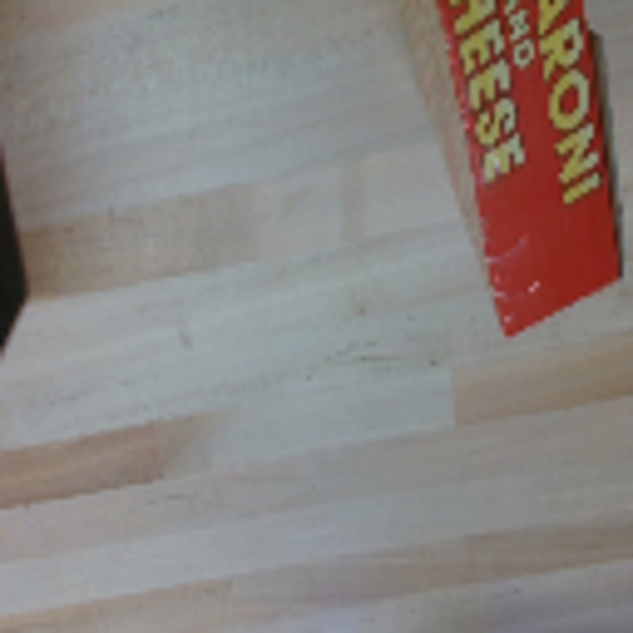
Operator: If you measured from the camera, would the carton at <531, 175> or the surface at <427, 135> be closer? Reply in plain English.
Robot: The carton at <531, 175>, I think.
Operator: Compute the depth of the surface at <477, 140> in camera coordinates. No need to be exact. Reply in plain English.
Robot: Around 16 cm.
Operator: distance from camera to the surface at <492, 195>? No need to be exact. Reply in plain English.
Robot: It's about 17 cm away.
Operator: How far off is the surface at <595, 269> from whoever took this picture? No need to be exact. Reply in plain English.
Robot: The depth is 18 cm.
